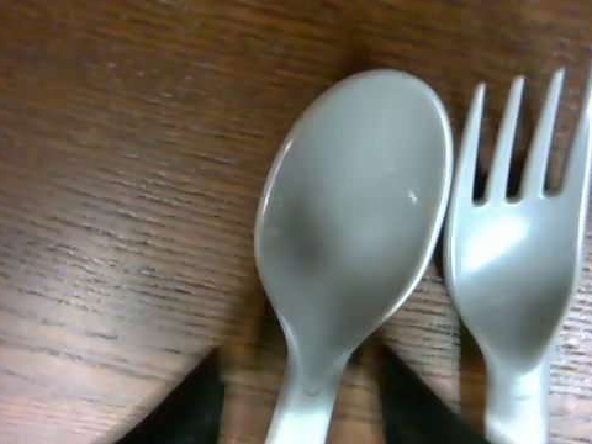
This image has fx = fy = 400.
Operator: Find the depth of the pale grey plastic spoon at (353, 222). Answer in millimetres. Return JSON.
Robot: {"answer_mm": 70}
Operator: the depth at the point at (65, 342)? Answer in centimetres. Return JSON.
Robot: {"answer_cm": 10}
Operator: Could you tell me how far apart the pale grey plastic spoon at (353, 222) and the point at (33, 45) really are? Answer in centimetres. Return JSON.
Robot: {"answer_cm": 6}
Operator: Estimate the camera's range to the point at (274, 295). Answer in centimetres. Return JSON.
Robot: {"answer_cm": 8}
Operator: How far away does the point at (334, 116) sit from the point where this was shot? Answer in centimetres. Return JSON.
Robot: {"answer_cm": 7}
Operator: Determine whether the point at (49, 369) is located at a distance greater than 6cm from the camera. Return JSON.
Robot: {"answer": true}
